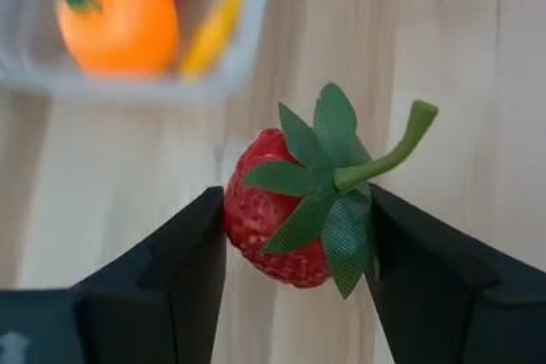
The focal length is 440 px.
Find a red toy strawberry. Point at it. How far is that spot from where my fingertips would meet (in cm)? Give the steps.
Where the fingertips would meet: pixel (290, 205), depth ≈ 11.0 cm
Red toy strawberry: pixel (297, 197), depth ≈ 9.3 cm
Ahead = object depth - fingertip depth = 9.3 - 11.0 = -1.7 cm
Right of the fingertips ≈ 0.0 cm
Down from the fingertips ≈ -0.4 cm
Straight-line distance = sqrt(ahead^2 + right^2 + down^2) = sqrt((-1.7)^2 + 0.0^2 + (-0.4)^2) = 1.7 cm
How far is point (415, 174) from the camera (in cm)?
19.0
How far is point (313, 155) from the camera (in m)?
0.099
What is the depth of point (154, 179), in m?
0.215
